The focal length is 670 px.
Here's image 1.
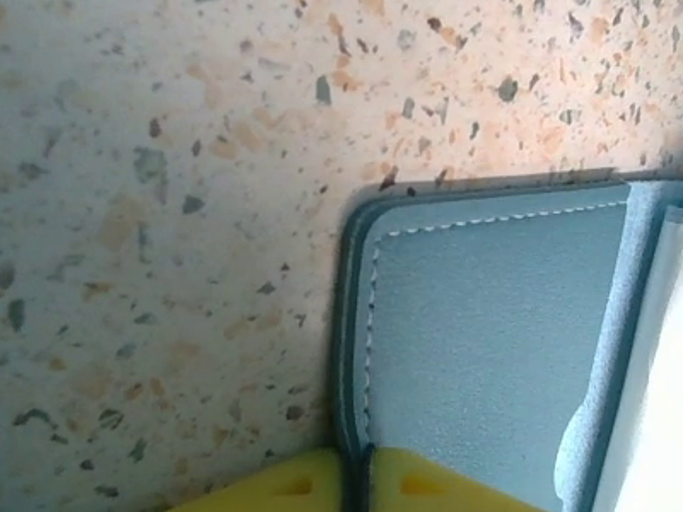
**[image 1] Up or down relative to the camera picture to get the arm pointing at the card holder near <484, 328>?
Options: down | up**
up

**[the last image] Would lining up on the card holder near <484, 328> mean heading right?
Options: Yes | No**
Yes

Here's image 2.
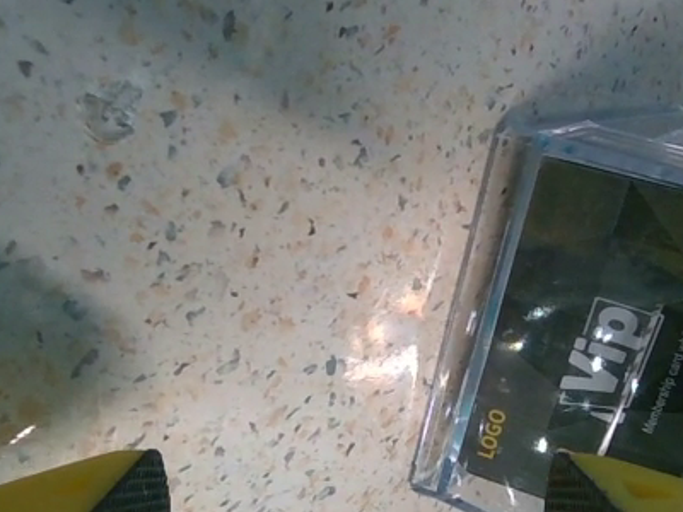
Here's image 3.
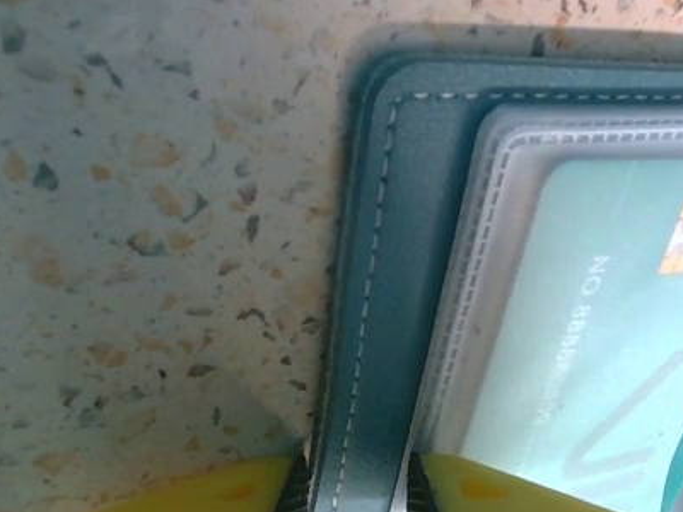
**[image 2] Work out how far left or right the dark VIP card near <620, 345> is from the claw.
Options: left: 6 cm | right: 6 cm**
right: 6 cm

